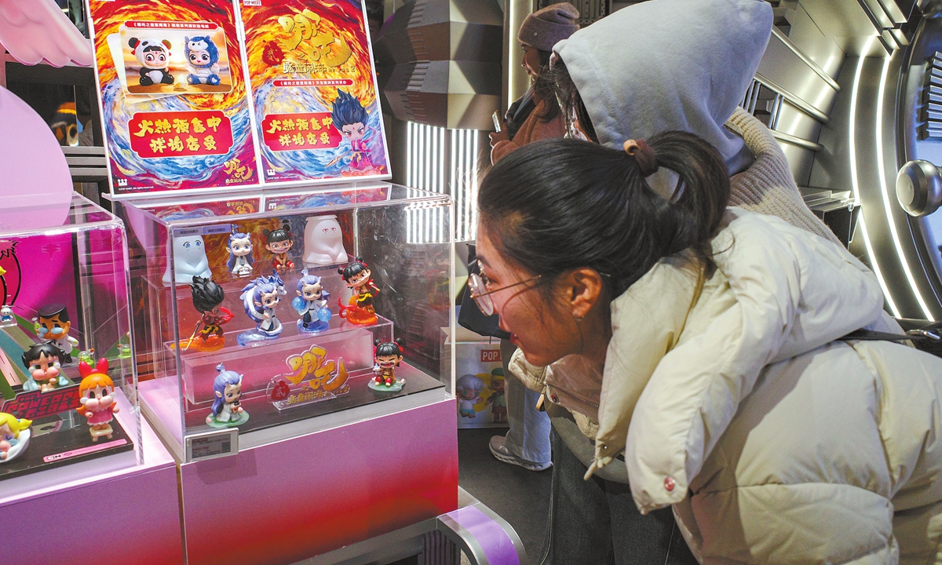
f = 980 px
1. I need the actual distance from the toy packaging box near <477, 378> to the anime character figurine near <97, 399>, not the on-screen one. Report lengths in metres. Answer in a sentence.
I get 1.21 metres.
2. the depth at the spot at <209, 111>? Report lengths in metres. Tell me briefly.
1.49 metres, roughly.
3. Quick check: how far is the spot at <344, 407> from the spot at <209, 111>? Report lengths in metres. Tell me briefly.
Around 0.49 metres, point to point.
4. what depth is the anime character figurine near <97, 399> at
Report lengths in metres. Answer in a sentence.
It's 1.27 metres away.
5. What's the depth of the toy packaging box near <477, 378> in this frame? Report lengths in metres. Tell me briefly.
2.38 metres from the camera.
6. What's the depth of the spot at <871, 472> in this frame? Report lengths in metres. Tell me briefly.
Roughly 0.88 metres from the viewpoint.
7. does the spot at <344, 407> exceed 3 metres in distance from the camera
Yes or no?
no
